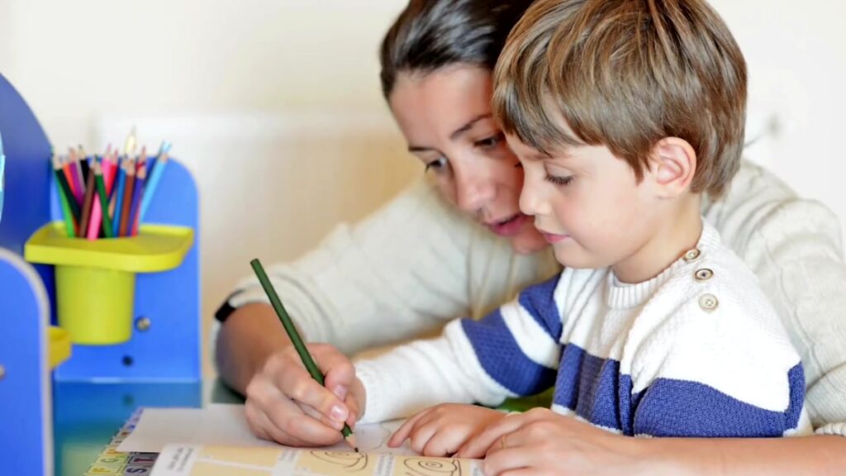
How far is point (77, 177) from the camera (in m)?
1.693
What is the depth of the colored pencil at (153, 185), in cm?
171.5
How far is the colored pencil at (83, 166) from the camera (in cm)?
170.2
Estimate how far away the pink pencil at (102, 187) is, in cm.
167.5
